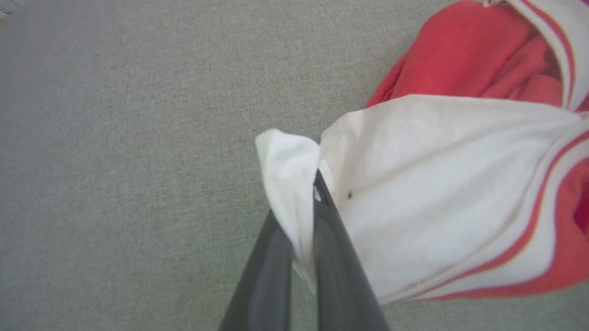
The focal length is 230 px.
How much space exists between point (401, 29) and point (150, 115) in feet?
0.659

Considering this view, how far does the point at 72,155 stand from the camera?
0.546 feet

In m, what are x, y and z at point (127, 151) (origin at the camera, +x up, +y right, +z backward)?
(0.003, -0.121, -0.161)

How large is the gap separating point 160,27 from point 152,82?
0.056 metres

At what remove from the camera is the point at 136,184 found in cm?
15.4

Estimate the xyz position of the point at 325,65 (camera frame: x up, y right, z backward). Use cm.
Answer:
(6.7, 2.3, -16.5)

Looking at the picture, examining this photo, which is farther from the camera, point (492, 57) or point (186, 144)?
point (186, 144)

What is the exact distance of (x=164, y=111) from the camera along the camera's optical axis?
16.6cm

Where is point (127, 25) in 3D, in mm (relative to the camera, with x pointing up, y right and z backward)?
(118, -152, -198)

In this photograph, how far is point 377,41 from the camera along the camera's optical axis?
6.60 inches

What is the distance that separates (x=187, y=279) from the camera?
13.7cm

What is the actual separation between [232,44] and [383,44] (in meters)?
0.116

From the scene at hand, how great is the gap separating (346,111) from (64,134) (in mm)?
222

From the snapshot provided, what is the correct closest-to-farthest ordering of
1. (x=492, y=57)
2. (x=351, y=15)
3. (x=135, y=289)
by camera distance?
1. (x=492, y=57)
2. (x=135, y=289)
3. (x=351, y=15)

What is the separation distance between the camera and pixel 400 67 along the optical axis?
0.150m

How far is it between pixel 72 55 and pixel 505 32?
0.330 metres

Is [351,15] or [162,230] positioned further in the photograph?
[351,15]

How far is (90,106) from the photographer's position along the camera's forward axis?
17.7 cm

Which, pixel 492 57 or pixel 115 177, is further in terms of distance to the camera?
pixel 115 177

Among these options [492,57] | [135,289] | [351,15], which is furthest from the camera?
[351,15]

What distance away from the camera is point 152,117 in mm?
166

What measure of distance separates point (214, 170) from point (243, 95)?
5.8 centimetres

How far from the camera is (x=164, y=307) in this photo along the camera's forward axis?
0.442 ft
